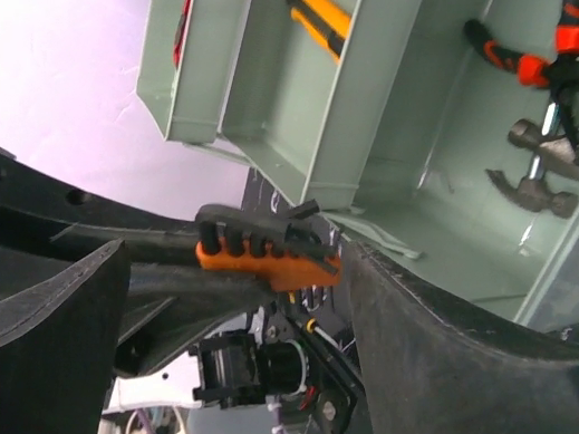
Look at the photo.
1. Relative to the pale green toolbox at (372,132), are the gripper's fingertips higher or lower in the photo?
Lower
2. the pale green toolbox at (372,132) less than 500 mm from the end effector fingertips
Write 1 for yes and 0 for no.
1
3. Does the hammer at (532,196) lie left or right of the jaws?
Right
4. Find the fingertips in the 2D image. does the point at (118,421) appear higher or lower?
Lower
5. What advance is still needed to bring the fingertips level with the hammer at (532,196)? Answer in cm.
12.7 cm
